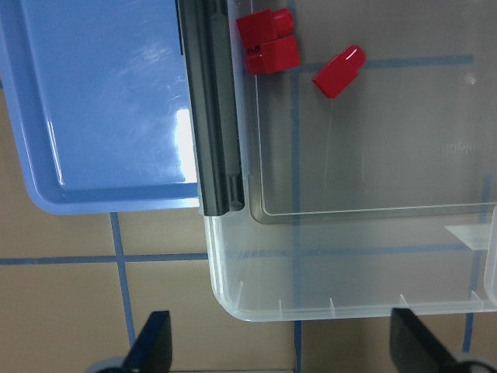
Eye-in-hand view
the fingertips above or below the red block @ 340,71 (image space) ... below
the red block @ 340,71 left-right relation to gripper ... right
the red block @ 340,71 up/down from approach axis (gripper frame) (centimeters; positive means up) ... 15.4
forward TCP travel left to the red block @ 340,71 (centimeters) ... 24.1
